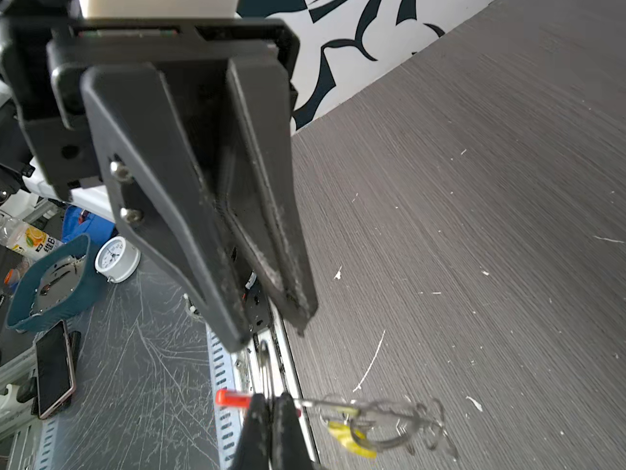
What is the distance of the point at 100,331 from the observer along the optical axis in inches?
23.74

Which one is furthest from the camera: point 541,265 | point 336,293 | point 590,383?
point 336,293

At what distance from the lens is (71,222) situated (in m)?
0.822

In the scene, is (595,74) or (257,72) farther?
(595,74)

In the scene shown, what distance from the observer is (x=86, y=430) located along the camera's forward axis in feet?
1.662

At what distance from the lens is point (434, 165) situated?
0.506 meters

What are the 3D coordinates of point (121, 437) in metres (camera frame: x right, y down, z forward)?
(-0.299, 0.294, 0.479)

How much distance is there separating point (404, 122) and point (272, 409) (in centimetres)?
55.6

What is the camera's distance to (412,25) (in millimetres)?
673

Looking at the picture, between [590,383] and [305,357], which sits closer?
[590,383]

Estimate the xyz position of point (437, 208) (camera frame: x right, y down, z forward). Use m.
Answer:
(0.166, -0.034, 0.472)

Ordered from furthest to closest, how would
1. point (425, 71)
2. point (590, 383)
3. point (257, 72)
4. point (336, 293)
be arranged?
point (425, 71), point (336, 293), point (590, 383), point (257, 72)

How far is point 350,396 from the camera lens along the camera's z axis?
39.9 cm

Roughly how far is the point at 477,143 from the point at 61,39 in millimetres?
518

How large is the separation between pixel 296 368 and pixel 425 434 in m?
0.160

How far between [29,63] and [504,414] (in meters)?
0.427

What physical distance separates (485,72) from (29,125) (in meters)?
0.621

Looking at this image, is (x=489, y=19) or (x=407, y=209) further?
(x=489, y=19)

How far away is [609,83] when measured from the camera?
0.468 metres

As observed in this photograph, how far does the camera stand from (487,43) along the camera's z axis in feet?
1.904

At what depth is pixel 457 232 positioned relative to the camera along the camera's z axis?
1.466 feet

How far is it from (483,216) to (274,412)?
1.405 ft

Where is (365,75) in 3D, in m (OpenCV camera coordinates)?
(0.107, -0.324, 0.712)
